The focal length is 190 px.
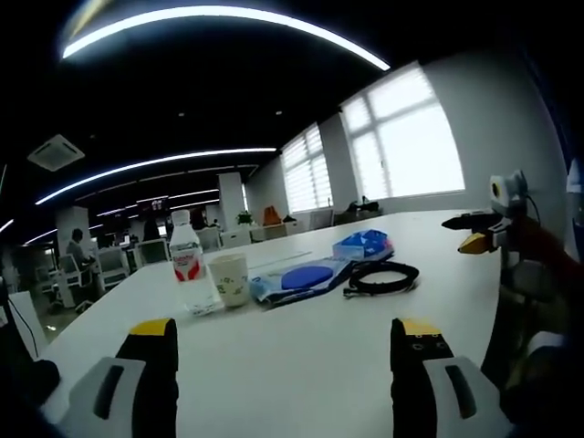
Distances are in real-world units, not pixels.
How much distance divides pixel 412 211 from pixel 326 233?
5.535ft

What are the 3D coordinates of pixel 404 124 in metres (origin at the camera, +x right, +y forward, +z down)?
(1.563, 1.960, -1.431)

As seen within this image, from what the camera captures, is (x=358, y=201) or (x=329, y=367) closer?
(x=329, y=367)

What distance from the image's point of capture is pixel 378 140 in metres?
2.424

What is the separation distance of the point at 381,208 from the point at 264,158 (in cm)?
377.9

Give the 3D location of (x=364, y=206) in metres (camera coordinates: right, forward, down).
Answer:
(1.035, 2.484, -0.329)

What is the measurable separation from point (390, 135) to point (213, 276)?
2.850m

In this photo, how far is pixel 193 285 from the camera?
0.282 metres

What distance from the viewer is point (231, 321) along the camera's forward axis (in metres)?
0.261

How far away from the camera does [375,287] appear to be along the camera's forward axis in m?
0.269

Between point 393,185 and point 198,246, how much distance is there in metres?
2.709

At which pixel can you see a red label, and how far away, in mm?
(185, 258), 275 mm

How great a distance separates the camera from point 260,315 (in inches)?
10.78

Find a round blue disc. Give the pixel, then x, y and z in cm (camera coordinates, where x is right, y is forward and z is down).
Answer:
[301,277], at (2.5, 37.3, 9.3)

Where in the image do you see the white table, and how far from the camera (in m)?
[301,365], 0.153 m

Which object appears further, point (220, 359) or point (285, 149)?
point (285, 149)

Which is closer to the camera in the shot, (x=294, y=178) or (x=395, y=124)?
(x=395, y=124)

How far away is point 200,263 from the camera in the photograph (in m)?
0.289

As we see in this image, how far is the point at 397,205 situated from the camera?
2.311m

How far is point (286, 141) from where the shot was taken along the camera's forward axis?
4.532 metres
